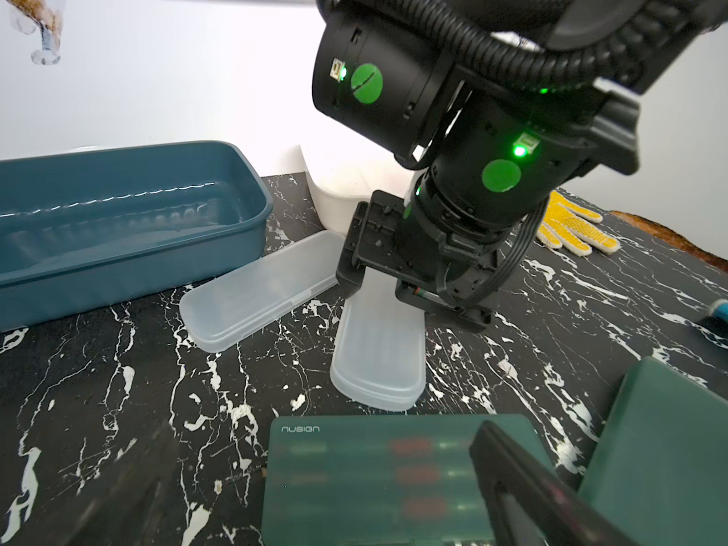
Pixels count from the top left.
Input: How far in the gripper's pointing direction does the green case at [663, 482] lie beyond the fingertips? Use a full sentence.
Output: Along where the gripper points, the separation between its tips and the green case at [663, 482] is 6.0 cm.
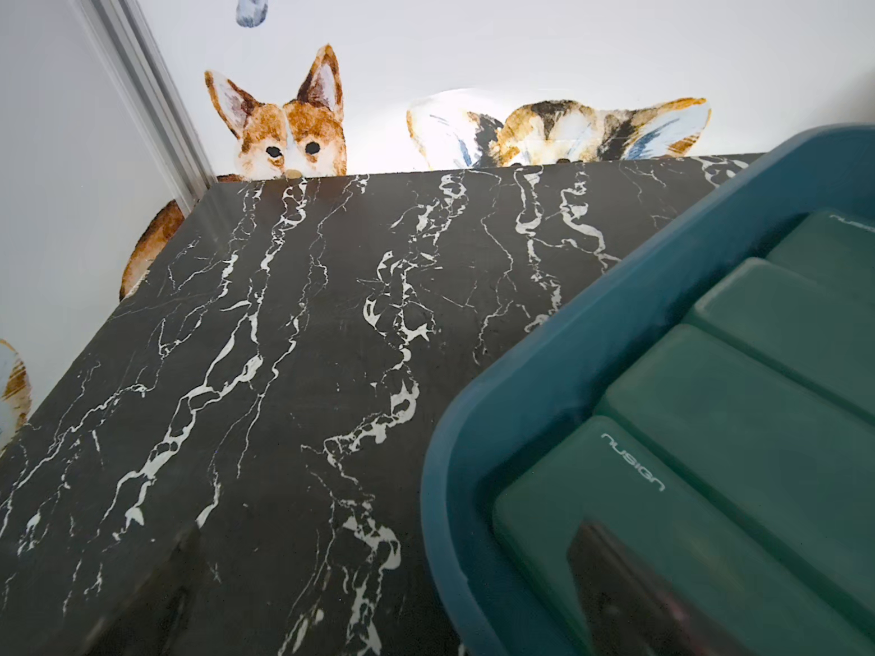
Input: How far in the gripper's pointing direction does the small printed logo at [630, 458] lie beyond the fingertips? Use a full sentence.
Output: Along where the gripper points, the separation between its tips and the small printed logo at [630, 458] is 5.2 cm.
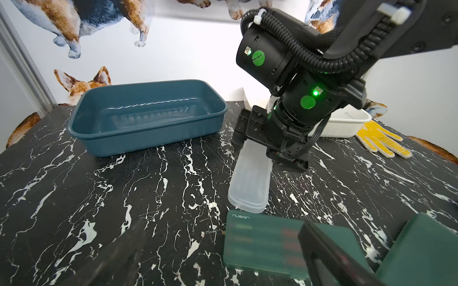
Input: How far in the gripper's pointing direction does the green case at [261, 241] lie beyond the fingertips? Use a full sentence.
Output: Along where the gripper points, the separation between its tips and the green case at [261, 241] is 8.2 cm.
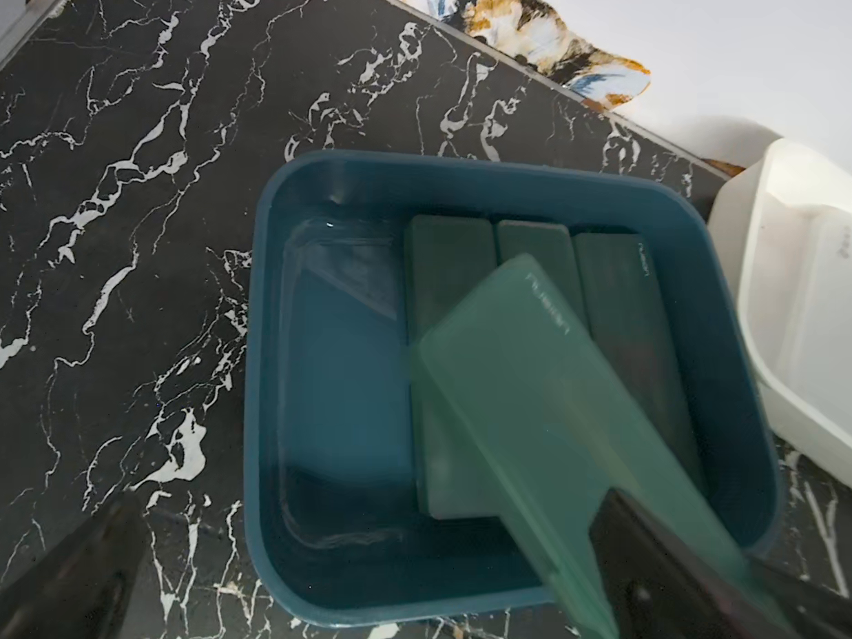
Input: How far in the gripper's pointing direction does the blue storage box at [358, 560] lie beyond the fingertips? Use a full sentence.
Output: Along where the gripper points, the separation between its tips and the blue storage box at [358, 560] is 11.5 cm.
